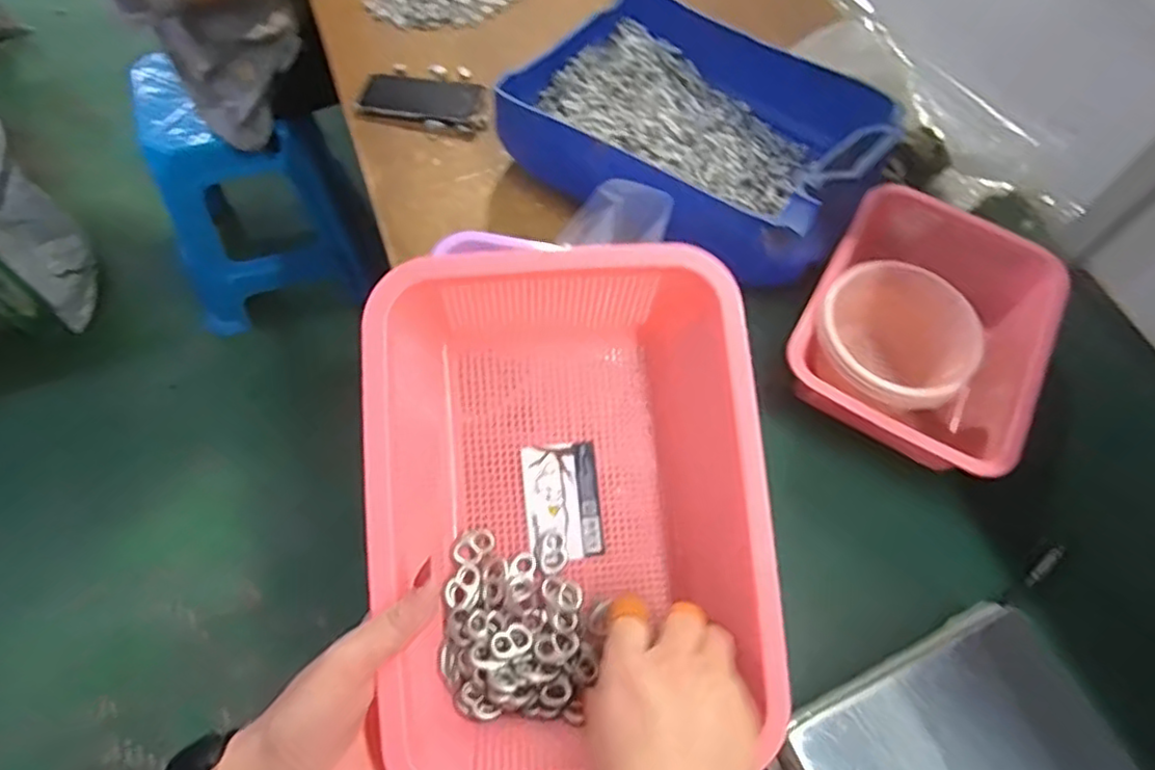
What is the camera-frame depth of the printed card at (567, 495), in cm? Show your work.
Edge pixels: (557, 444), (569, 562)
Actual size across the view ≈ 7.0 cm
Apparent size = √((569 - 557)² + (562 - 444)²) = 119 px
Focal length ≈ 670 px
Distance from the camera = focal length × actual size / apparent size = 670 × 7.0 / 119 = 39.4 cm
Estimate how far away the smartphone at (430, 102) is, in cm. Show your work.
Edge pixels: (361, 91), (487, 106)
Actual size across the view ≈ 16.9 cm
Apparent size = √((487 - 361)² + (106 - 91)²) = 127 px
Distance from the camera = focal length × actual size / apparent size = 670 × 16.9 / 127 = 89.2 cm
